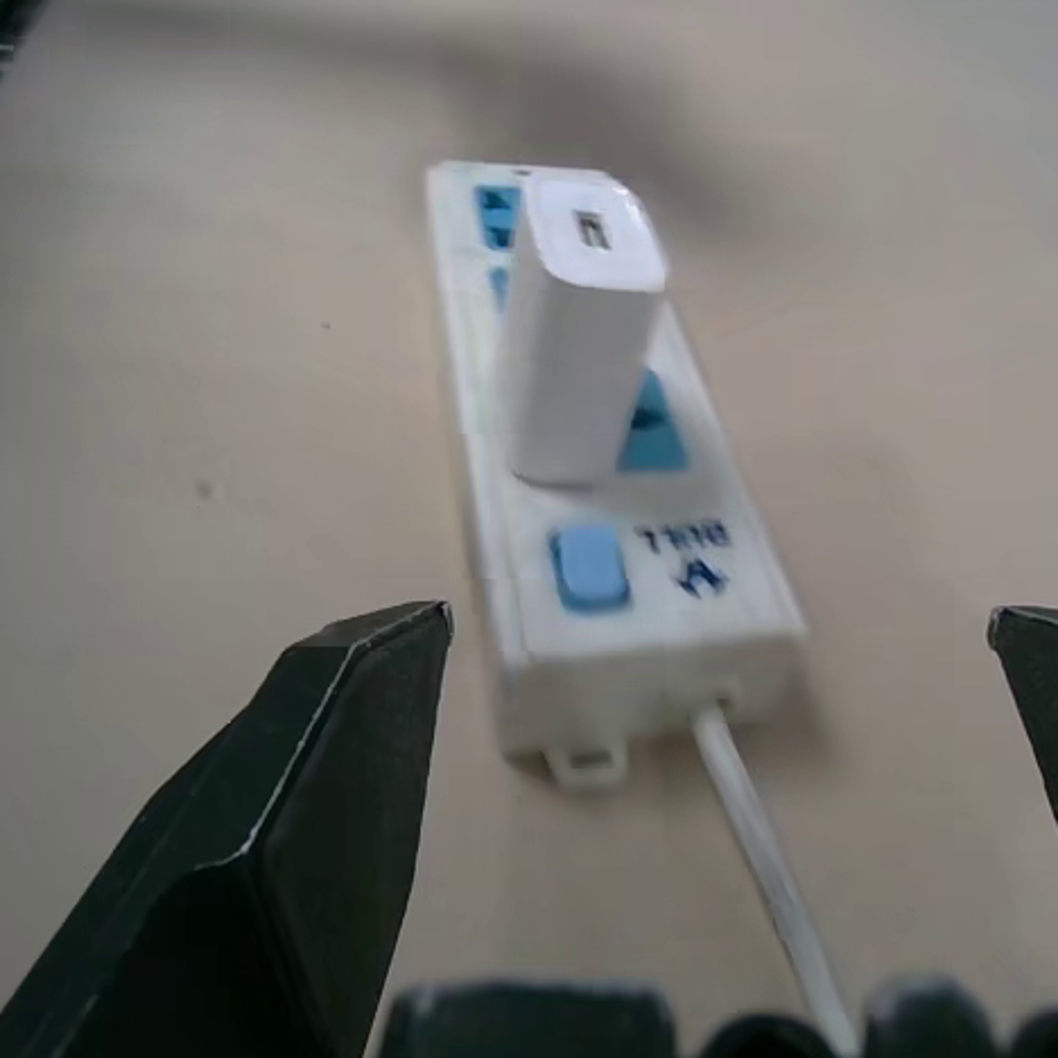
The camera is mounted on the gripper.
**Question:** If the photo is cropped starting at the upper edge, would the power strip @ (622, 588) be removed before the white charger @ (579, 328)?
**Answer:** no

**Question:** If y increases upward from the bottom of the image, is the y of the white charger @ (579, 328) minus the y of the power strip @ (622, 588) positive or negative?
**Answer:** positive

